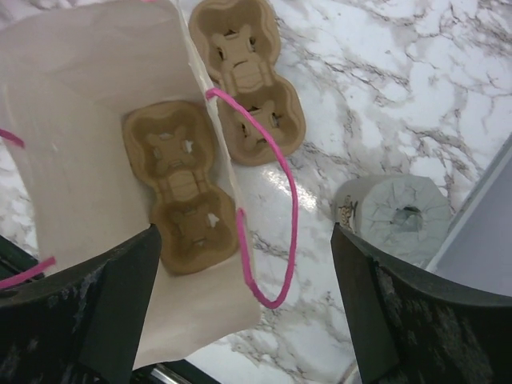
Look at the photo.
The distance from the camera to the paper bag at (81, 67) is 9.7 inches.
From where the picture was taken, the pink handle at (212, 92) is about 7.4 inches away.
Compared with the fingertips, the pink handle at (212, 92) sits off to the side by 0.8 inches to the left.
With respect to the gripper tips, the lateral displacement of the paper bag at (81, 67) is 5.2 inches to the left.
